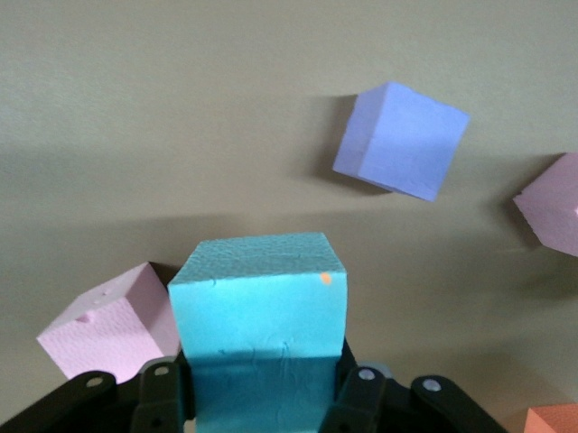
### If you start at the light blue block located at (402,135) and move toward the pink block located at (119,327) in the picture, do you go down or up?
down

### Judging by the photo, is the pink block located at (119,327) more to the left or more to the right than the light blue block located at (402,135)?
left

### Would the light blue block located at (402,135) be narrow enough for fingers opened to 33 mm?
no

